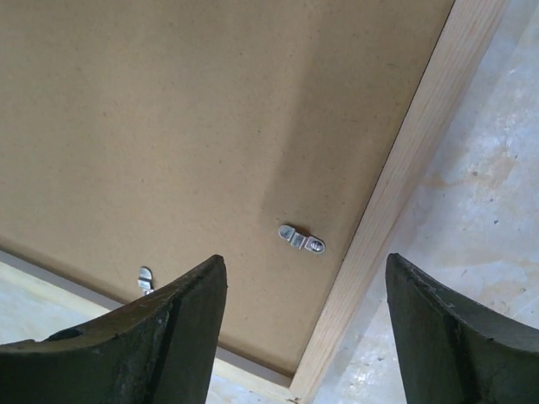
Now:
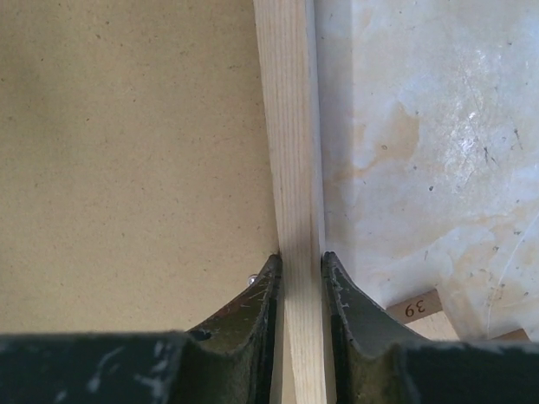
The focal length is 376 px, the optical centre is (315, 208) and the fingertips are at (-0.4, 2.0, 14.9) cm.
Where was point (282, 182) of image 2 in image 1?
[390, 177]
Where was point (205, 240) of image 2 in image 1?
[291, 195]
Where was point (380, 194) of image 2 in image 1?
[452, 209]
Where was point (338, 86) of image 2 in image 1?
[461, 109]
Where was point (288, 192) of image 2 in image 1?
[392, 187]
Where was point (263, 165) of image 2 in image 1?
[375, 155]
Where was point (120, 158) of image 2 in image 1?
[252, 97]
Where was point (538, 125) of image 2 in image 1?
out of view
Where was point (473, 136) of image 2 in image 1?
out of view
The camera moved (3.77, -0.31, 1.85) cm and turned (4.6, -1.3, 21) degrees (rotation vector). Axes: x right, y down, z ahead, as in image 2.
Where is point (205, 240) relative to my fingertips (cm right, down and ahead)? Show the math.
In image 1: (291, 195)
Lens distortion: small
Without the rotation = (291, 195) rotated by (-4.6, 1.3, -21) degrees = (302, 232)
Shift in x = 302 - 205 = 97 px
Pixels from centre = 302 - 315 = -13 px
Depth = (focal length · move right - pixels from centre · move ahead) / shift = (376 · 3.77 - (-13) · 1.85) / 97 = (1417.52 - (-24.05)) / 97 = 1441.57 / 97 = 14.9 cm
Right of the camera = (x - centre x) · depth / focal length = (205 - 315) · 14.9 / 376 = -4.4 cm
Down from the camera = (y - centre y) · depth / focal length = (240 - 208) · 14.9 / 376 = 1.3 cm
From the fingertips = (right, down, depth) - fingertips = (-4.4, 1.3, 14.9) - (-0.4, 2.0, 14.9) = (-4.0, -0.7, 0.0) cm
Is that point where the fingertips would close? maybe
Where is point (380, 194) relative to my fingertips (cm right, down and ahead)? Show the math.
In image 1: (452, 209)
Lens distortion: small
Without the rotation = (452, 209) rotated by (-4.6, 1.3, -21) degrees = (458, 188)
Shift in x = 458 - 380 = 78 px
Pixels from centre = 458 - 315 = 143 px
Depth = (focal length · move right - pixels from centre · move ahead) / shift = (376 · 3.77 - 143 · 1.85) / 78 = (1417.52 - 264.55) / 78 = 1152.97 / 78 = 14.8 cm
Right of the camera = (x - centre x) · depth / focal length = (380 - 315) · 14.8 / 376 = 2.6 cm
Down from the camera = (y - centre y) · depth / focal length = (194 - 208) · 14.8 / 376 = -0.6 cm
From the fingertips = (right, down, depth) - fingertips = (2.6, -0.6, 14.8) - (-0.4, 2.0, 14.9) = (3.0, -2.6, -0.1) cm
Is that point where the fingertips would close? no
